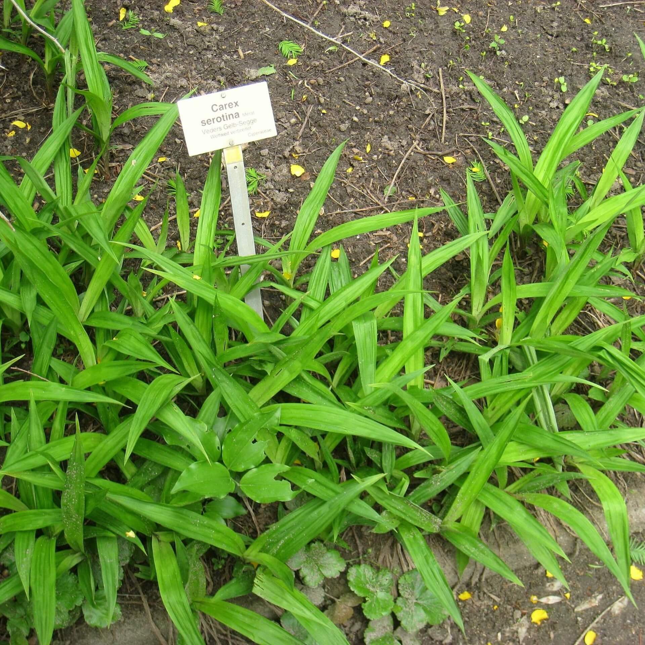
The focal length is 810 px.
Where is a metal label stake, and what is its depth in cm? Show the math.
Location: (229, 135)
Endpoints: (224, 90), (262, 318)
Apparent size = √((262 - 224)² + (318 - 90)²) = 231 px
Real size ≈ 24.0 cm
Distance = focal length × real size / apparent size = 810 × 24.0 / 231 = 84.2 cm
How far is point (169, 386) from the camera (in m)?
0.81
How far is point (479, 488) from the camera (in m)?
0.80
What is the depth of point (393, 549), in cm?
86.0
